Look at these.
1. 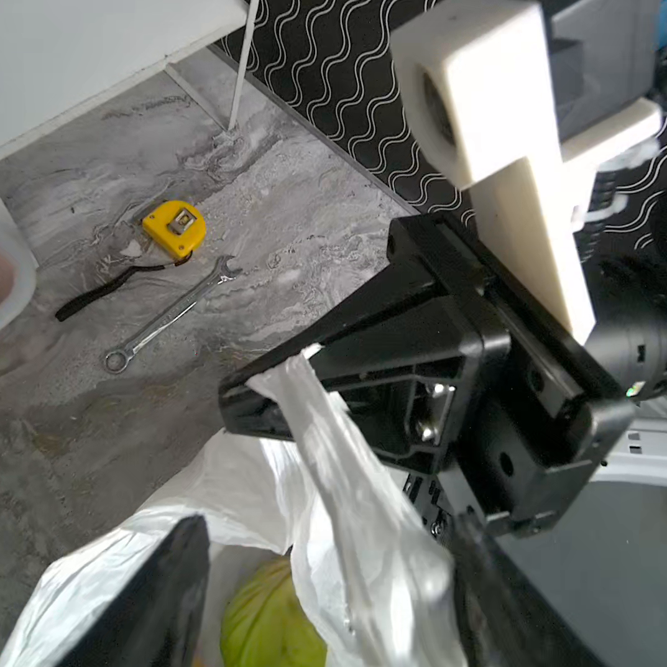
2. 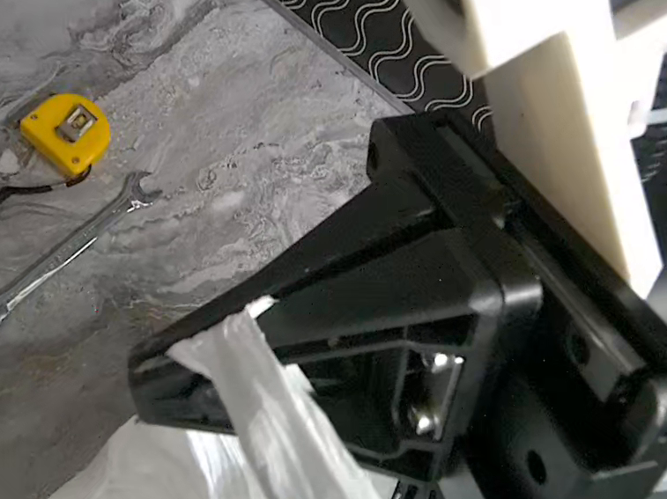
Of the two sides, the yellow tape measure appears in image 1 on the left.
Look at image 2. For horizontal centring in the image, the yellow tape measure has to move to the right.
